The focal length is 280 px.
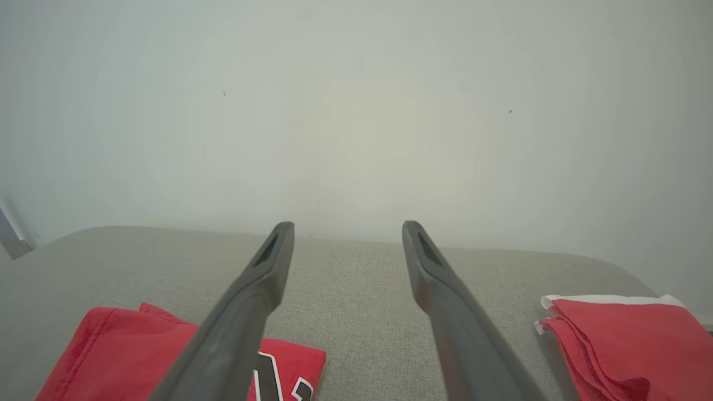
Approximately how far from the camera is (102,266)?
0.403 m

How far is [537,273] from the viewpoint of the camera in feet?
1.228

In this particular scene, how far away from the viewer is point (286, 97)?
0.544 metres

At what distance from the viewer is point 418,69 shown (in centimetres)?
48.6

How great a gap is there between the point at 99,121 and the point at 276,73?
0.485m

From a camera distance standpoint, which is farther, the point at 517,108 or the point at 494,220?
the point at 494,220

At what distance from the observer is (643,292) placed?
34.9 cm

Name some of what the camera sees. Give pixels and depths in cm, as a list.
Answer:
- garment [117, 356]: 20.4 cm

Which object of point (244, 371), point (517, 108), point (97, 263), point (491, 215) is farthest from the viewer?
point (491, 215)

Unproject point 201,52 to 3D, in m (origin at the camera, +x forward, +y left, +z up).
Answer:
(0.537, 0.306, 0.293)

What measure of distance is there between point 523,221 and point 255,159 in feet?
1.915

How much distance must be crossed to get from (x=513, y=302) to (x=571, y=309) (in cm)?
7.0

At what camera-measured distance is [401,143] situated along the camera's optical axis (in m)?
0.540

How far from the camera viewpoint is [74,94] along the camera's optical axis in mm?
626

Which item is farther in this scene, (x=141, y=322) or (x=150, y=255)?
(x=150, y=255)

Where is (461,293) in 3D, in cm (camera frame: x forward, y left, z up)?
(7.2, -2.8, -2.5)

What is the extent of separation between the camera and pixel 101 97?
615 millimetres

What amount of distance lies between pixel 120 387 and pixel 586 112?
0.697m
